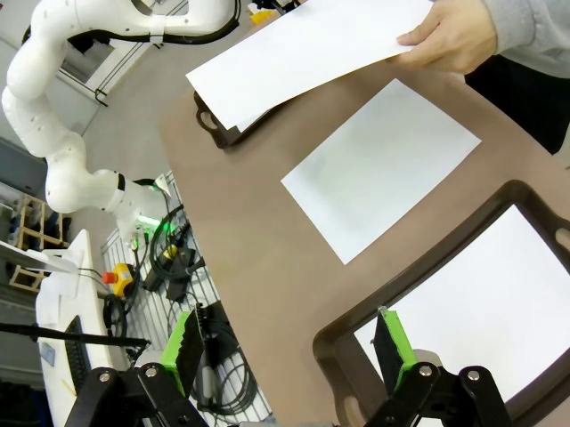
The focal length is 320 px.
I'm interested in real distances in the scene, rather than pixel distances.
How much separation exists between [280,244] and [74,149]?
58.7 centimetres

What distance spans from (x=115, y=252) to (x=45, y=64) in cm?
74.6

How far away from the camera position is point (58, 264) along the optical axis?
3.072 feet

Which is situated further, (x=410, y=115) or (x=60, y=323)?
(x=60, y=323)

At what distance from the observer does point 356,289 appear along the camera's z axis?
464 millimetres

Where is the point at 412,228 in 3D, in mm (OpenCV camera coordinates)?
(185, 9, 450)

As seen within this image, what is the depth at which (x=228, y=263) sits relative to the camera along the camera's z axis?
1.962 feet

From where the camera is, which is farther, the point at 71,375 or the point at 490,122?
the point at 71,375

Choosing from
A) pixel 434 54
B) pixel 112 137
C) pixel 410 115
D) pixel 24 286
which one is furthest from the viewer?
pixel 112 137

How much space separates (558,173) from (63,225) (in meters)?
3.868

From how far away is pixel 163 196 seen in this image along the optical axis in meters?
0.952

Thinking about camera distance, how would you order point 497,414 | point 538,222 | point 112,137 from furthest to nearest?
point 112,137 → point 538,222 → point 497,414

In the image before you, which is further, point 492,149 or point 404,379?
point 492,149

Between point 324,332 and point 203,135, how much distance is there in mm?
560

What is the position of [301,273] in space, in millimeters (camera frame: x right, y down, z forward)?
(24, 84, 518)

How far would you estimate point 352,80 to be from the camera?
1.947ft

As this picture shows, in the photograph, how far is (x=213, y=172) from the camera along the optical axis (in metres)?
0.702

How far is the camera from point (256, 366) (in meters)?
0.502

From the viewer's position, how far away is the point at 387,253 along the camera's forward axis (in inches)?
17.98

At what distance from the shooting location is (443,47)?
0.268 meters

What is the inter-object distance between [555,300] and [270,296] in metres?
0.443

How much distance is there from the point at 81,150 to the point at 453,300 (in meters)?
0.877

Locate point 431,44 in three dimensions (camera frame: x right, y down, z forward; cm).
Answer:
(14.9, -18.2, 27.2)
